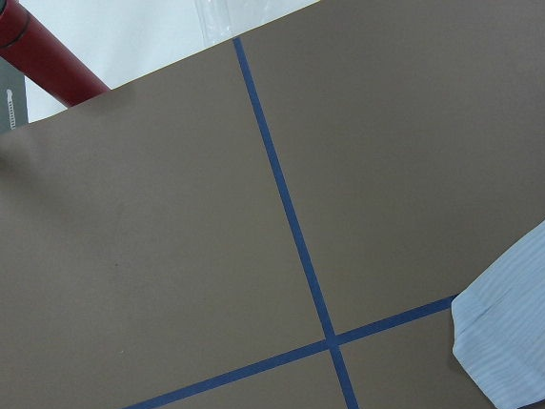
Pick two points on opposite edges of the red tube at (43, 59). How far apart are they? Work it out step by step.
Physical size ≈ 6.1 cm
Opposite edges: (27, 76), (60, 42)
Size in pixels = √((60 − 27)² + (76 − 42)²) = 47 px
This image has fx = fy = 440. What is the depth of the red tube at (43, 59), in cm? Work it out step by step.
Distance = focal length × physical size / size in pixels = 440 × 6.1 / 47 = 57.1 cm
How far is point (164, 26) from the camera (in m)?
0.739
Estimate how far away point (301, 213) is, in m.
0.478
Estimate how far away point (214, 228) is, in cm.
49.5
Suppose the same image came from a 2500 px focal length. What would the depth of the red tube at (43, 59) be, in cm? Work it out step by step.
Distance = focal length × physical size / size in pixels = 2500 × 6.1 / 47 = 324.5 cm
